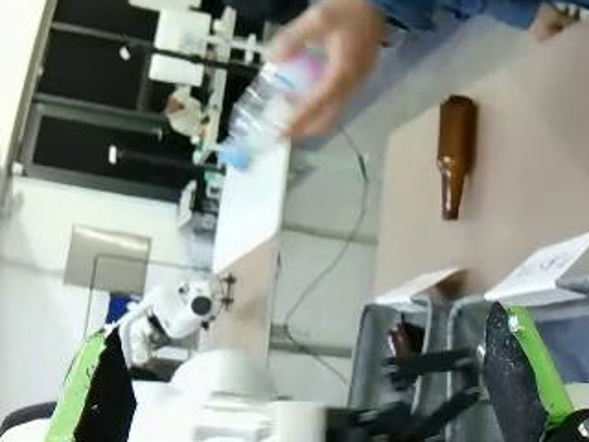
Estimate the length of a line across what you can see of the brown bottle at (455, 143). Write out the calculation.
Real size ≈ 19.1 cm
Edges: (451, 220), (459, 97)
Size in pixels = √((459 - 451)² + (220 - 97)²) = 123 px
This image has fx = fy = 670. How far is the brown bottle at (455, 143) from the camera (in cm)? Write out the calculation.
Distance from the camera = focal length · real size / size in pixels = 670 · 19.1 / 123 = 104.0 cm
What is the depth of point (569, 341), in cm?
69.3
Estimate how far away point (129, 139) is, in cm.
599.8
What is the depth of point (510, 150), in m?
0.904
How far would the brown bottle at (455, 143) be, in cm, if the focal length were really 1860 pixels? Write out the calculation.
Distance from the camera = focal length · real size / size in pixels = 1860 · 19.1 / 123 = 288.8 cm
